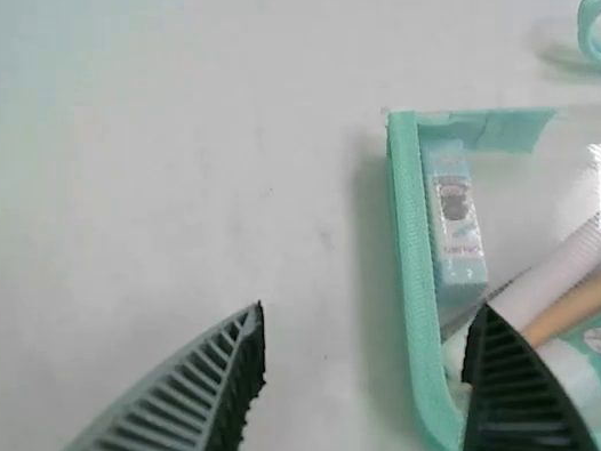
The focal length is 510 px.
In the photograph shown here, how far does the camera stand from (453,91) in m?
0.23

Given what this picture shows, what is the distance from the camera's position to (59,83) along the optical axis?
0.825 ft

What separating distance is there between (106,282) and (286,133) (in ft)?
0.32

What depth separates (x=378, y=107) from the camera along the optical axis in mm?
230

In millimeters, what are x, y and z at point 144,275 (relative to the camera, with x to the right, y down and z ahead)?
(-59, 19, 195)

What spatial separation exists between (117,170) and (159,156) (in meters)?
0.02

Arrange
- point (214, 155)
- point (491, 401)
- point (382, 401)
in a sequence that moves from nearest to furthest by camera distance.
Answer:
point (491, 401)
point (382, 401)
point (214, 155)

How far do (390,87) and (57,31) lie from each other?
0.584 feet

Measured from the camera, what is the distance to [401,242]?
18.2 cm

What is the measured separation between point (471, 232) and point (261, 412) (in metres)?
0.10

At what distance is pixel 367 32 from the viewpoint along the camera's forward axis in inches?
10.01

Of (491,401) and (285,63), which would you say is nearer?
(491,401)

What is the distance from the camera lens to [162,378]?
0.327ft

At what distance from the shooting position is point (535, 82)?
0.754ft

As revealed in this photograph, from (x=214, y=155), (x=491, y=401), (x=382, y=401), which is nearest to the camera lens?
(x=491, y=401)

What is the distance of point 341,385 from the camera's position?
171mm

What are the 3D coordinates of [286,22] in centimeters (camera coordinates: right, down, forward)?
(-0.7, -10.4, 26.2)

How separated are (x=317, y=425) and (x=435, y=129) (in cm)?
12.1

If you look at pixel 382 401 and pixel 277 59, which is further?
pixel 277 59

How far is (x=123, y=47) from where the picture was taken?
262 millimetres

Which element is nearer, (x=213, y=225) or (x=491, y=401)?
(x=491, y=401)

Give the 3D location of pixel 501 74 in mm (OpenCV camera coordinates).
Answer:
(91, -68, 234)

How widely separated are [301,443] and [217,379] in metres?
0.07
